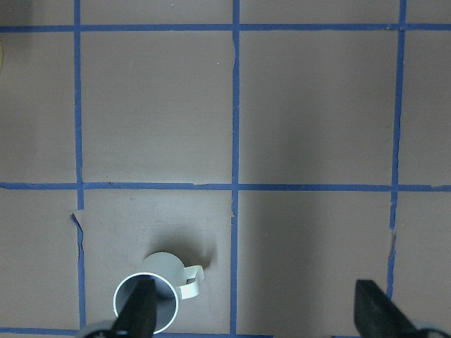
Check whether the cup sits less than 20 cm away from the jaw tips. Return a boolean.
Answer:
false
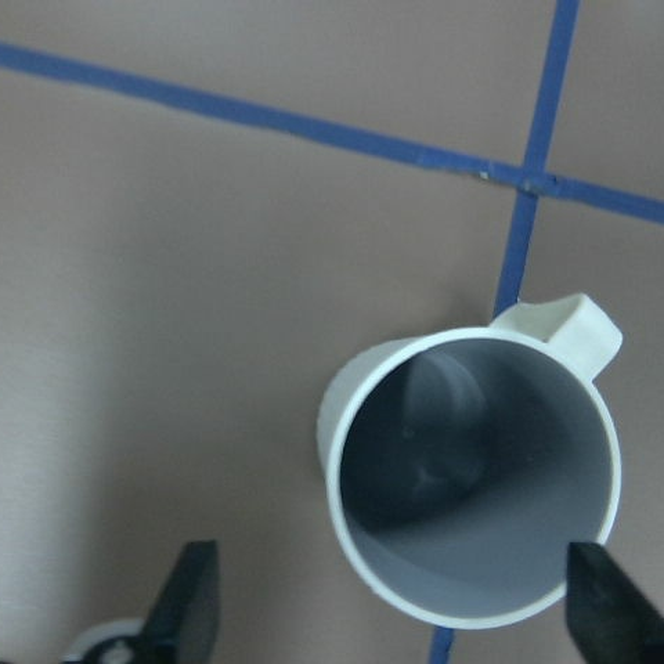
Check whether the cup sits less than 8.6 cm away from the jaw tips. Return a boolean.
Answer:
false
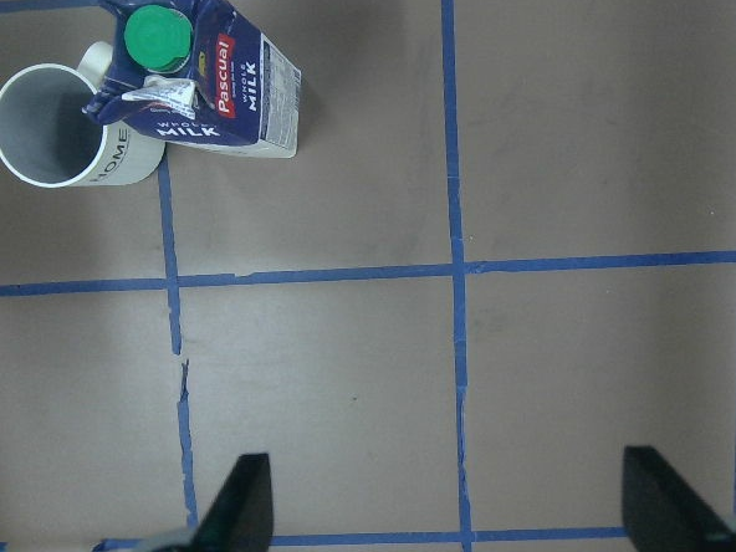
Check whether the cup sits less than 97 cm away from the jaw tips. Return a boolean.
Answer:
true
